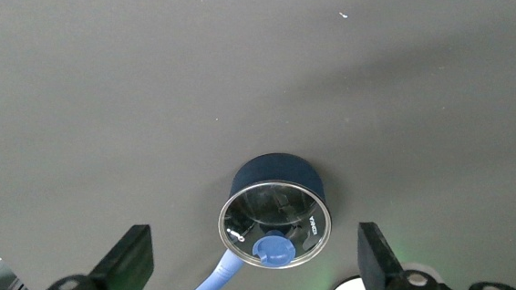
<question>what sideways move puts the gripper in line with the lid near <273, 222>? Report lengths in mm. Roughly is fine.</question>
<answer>right 3</answer>
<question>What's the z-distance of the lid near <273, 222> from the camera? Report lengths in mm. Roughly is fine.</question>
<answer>541</answer>
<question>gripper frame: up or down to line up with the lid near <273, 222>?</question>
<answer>down</answer>
